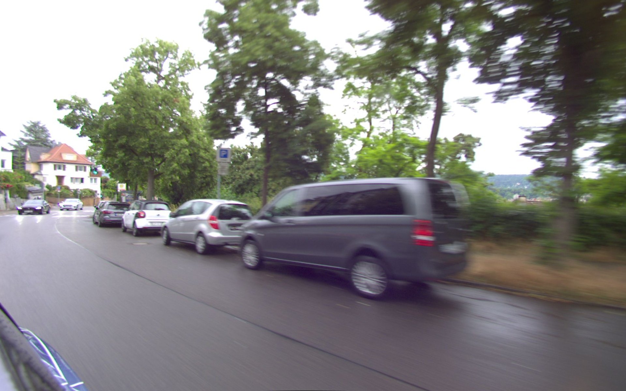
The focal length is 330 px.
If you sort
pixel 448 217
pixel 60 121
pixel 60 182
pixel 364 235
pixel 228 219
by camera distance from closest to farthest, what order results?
1. pixel 448 217
2. pixel 364 235
3. pixel 228 219
4. pixel 60 121
5. pixel 60 182

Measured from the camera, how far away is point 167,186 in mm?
34333

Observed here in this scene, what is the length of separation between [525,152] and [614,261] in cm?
333

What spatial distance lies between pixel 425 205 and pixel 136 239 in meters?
12.0

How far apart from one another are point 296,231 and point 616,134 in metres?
13.4

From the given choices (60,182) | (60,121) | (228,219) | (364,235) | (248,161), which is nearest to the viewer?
(364,235)

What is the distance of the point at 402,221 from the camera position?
470 centimetres

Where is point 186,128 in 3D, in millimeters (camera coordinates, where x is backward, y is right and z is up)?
(-22324, -8375, 4369)

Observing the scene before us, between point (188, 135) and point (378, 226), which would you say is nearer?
point (378, 226)

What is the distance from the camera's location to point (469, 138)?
19.7m

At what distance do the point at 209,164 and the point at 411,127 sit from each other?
47.9 ft

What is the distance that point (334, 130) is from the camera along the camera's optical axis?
1026 cm

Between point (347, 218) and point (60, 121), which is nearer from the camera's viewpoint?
point (347, 218)

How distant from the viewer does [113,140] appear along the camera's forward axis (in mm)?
23410

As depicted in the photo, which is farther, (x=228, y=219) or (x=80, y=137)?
(x=80, y=137)

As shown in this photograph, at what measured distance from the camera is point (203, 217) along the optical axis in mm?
9338

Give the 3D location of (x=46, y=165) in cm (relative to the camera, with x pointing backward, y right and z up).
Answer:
(-7436, -5985, 647)

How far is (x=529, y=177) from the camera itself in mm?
18277

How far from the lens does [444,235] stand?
451 centimetres

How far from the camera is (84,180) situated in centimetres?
7789

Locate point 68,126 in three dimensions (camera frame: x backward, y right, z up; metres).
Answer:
(-20.65, -15.21, 4.21)

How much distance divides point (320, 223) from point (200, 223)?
16.1 ft

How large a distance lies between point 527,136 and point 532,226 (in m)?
2.53
